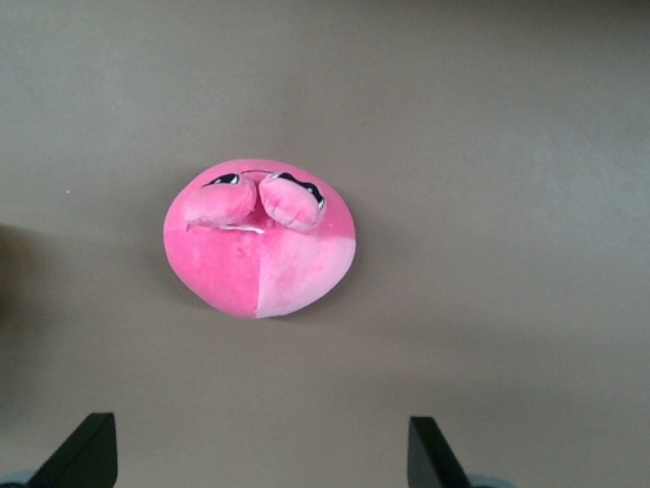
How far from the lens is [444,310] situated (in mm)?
581

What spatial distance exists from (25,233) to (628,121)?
2.270ft

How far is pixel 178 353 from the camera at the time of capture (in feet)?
1.871

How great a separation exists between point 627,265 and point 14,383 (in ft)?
2.385

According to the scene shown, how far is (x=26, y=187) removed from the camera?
542 millimetres

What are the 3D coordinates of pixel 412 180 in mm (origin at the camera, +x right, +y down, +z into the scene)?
(97, -71, 565)

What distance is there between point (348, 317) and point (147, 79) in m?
0.348

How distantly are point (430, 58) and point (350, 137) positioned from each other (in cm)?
12.2

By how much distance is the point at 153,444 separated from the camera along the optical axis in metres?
0.580

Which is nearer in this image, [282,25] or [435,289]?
[282,25]

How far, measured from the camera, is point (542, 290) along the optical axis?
0.585 metres

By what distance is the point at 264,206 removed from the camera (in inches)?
15.42

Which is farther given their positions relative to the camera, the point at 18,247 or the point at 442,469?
the point at 18,247

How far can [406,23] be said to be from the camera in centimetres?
54.7

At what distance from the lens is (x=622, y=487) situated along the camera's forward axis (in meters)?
0.614

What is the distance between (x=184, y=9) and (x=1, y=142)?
0.825 ft

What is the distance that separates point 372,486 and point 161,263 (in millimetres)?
365

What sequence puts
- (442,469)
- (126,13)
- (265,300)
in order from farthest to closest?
(126,13) → (265,300) → (442,469)

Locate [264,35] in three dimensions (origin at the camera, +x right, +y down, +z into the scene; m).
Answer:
(-0.066, -0.227, 0.540)

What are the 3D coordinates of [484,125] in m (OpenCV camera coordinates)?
(0.177, -0.132, 0.562)

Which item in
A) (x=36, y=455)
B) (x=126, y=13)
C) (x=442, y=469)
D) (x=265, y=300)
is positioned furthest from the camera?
(x=36, y=455)

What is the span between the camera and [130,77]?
53.7 centimetres
